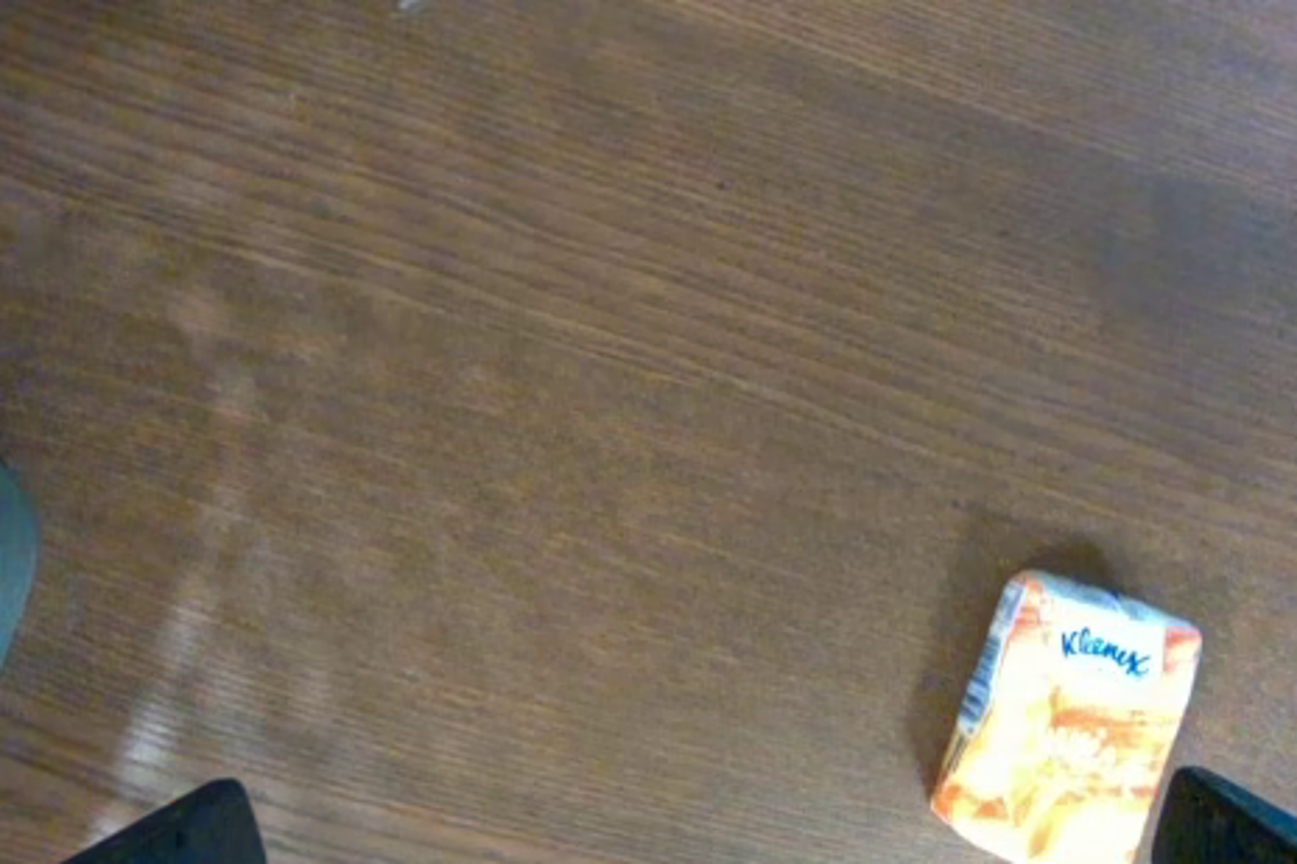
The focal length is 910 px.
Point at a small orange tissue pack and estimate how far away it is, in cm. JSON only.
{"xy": [1088, 661], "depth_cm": 24.6}
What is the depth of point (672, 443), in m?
0.267
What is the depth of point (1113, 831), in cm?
24.6
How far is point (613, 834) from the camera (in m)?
0.268
